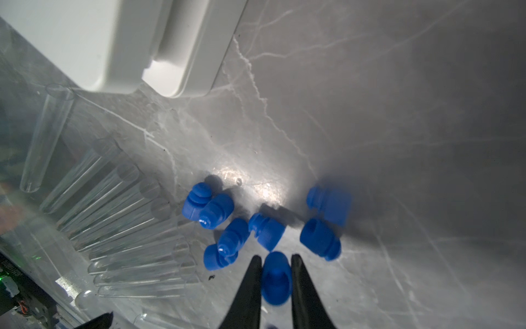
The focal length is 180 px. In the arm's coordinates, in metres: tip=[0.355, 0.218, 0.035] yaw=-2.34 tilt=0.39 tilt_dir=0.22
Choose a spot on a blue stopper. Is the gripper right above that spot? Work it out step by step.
Blue stopper: pixel (276, 275)
Going straight down, the gripper lands at: (272, 265)
Error right in the image ≈ 0.005 m
Error up in the image ≈ 0.003 m
Image right, in the arm's axes = (cos(yaw), sin(yaw)) = (cos(-2.34), sin(-2.34)) = (-0.696, -0.718)
Image up, in the arm's axes = (-sin(yaw), cos(yaw)) = (0.718, -0.696)
Move = error right × image right + error up × image up = 0.005 × (-0.696, -0.718) + 0.003 × (0.718, -0.696) = (-0.001, -0.006) m
Goal = tip + move = (0.355, 0.218) + (-0.001, -0.006) = (0.354, 0.212) m
Distance to move = √((-0.001)² + (-0.006)²) = 0.006 m
Lined up (within 0.02 m)? 0.006 < 0.02, so yes
